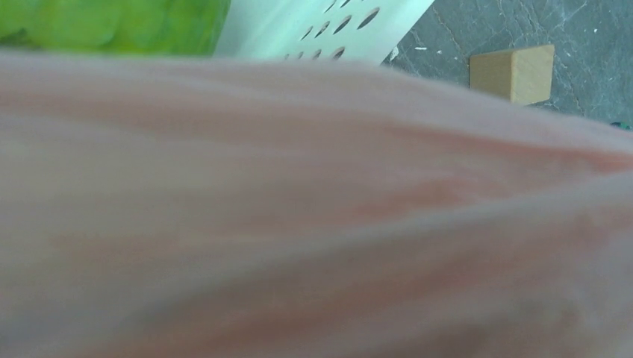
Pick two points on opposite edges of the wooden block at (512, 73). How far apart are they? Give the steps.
Real span ≈ 2.8 cm
Edges: (509, 49), (516, 103)
Span in the image = √((516 − 509)² + (103 − 49)²) = 54 px
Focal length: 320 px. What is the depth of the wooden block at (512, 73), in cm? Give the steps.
Distance from the camera = focal length × real span / span in the image = 320 × 2.8 / 54 = 16.6 cm
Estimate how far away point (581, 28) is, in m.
0.22
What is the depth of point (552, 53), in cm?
17.3
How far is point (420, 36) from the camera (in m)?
0.17
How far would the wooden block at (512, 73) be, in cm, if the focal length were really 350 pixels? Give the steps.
Distance from the camera = focal length × real span / span in the image = 350 × 2.8 / 54 = 18.1 cm
